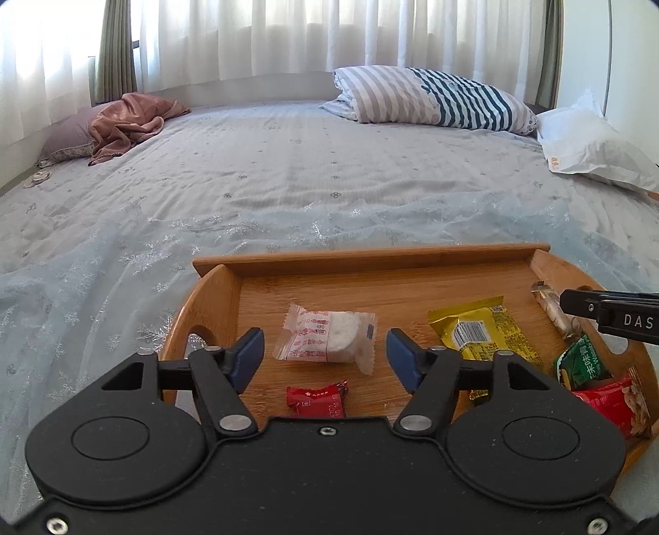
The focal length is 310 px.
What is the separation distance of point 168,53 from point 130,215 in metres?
1.344

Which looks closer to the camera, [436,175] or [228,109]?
[436,175]

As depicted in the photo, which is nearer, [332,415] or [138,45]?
[332,415]

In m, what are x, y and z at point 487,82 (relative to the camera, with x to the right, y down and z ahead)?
(0.855, -0.949, 1.291)

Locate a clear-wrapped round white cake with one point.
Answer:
(329, 337)

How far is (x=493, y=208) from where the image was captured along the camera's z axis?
1.213ft

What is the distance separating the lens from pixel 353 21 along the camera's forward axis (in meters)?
1.126

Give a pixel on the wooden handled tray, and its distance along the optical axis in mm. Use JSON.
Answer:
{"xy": [371, 257], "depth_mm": 267}

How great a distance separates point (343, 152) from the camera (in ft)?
2.035

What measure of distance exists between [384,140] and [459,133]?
35.9 centimetres

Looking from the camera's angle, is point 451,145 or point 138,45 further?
point 138,45

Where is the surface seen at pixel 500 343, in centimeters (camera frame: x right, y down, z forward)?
(12.0, 5.8, 18.4)

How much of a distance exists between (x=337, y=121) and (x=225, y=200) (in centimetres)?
66.4

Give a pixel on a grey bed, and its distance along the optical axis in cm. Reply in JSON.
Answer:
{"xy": [287, 172], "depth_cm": 49.0}

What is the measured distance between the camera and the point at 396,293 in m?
0.250

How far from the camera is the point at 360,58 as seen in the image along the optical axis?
4.067ft

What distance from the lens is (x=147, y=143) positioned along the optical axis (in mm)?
715

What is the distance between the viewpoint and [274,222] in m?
0.348

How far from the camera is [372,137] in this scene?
30.02 inches

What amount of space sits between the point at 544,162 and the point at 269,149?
80.6 cm
